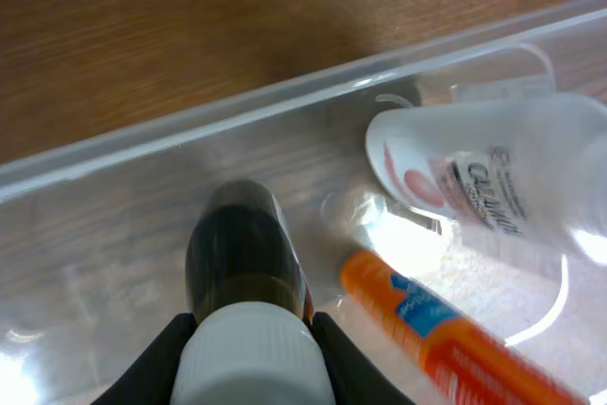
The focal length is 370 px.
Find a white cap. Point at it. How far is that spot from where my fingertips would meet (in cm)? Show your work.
Where the fingertips would meet: at (252, 332), depth: about 9.5 cm
White cap: at (251, 358), depth: about 6.4 cm
Ahead = object depth - fingertip depth = 6.4 - 9.5 = -3.1 cm
Right of the fingertips: about 0.0 cm
Down from the fingertips: about -0.7 cm
Straight-line distance = sqrt(ahead^2 + right^2 + down^2) = sqrt((-3.1)^2 + 0.0^2 + (-0.7)^2) = 3.2 cm
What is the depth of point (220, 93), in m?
0.176
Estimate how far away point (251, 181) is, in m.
0.187
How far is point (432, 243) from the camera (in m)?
0.216
